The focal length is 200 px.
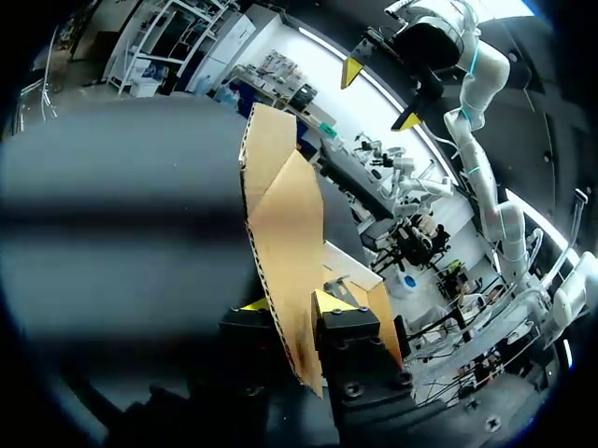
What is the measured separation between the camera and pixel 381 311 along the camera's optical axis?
283mm

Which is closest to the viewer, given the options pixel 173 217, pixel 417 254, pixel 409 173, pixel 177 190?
pixel 173 217

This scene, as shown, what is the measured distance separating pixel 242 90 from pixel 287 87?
1.124 metres

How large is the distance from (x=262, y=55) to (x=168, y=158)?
205.98 inches

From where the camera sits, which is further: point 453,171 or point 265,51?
point 453,171

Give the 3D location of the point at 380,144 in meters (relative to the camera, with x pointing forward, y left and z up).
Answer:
(2.076, -0.944, 0.884)

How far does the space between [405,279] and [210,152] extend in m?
2.702

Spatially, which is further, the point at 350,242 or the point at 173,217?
the point at 350,242

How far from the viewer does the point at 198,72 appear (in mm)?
2553

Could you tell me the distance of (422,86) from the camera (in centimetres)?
18.0

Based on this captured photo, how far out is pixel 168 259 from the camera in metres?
0.151

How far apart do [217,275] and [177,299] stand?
0.051 metres

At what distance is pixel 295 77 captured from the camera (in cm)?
389.1

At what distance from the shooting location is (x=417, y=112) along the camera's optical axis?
0.617ft

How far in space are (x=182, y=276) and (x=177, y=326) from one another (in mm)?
48

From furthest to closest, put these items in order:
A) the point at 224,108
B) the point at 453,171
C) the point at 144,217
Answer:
the point at 453,171
the point at 224,108
the point at 144,217

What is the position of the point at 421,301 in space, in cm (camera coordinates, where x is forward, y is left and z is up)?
(292.4, -224.6, -153.9)

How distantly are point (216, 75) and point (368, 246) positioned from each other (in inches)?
170.72

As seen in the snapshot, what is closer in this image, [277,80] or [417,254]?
[417,254]

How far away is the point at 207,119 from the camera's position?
0.443 metres

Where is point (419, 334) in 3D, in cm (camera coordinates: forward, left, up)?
(117.5, -95.3, -93.2)

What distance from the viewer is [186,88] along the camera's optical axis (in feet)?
8.800

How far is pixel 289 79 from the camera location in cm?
392.4
